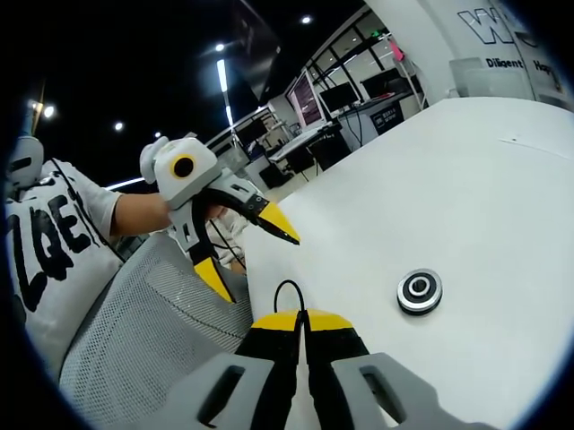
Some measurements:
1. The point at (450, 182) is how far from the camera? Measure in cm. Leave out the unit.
22.1
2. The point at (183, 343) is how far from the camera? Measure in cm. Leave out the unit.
16.0
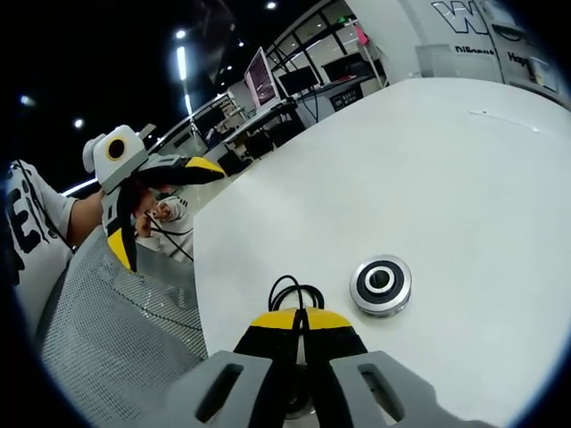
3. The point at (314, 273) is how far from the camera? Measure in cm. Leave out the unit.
16.1
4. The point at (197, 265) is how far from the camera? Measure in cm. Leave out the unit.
27.4
